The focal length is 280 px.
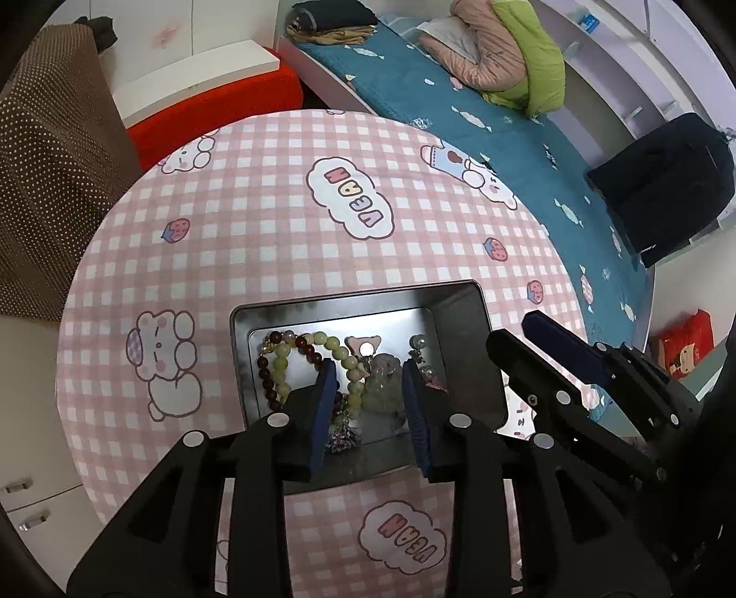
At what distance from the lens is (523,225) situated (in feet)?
0.973

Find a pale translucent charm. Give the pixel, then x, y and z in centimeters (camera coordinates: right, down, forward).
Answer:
(384, 387), at (1.1, 6.4, 19.2)

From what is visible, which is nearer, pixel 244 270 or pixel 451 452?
pixel 451 452

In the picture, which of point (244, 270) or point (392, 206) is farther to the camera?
point (392, 206)

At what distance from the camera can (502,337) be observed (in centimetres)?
11.9

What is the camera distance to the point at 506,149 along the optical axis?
32.60 inches

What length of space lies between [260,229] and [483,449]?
0.678 feet

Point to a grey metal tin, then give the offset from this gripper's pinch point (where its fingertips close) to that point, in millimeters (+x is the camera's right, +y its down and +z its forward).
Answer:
[479, 350], offset (72, 0, 41)

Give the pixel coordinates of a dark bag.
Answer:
(663,184)

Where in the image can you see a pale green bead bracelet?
(341, 354)

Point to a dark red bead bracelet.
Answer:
(267, 382)

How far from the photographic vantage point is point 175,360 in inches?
6.34

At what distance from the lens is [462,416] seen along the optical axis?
0.257 ft

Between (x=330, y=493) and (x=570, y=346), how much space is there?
0.590 ft

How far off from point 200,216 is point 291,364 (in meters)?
0.140

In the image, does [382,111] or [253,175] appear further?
[382,111]

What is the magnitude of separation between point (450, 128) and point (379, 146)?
0.672 meters

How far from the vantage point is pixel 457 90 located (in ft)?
2.889

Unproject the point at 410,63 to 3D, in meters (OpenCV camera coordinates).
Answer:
(0.172, -0.954, 0.859)

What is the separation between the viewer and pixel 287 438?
0.240ft

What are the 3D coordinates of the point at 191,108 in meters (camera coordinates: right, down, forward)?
(-0.584, -0.617, 0.637)

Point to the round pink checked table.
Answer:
(276, 221)

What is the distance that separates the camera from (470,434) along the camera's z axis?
70mm
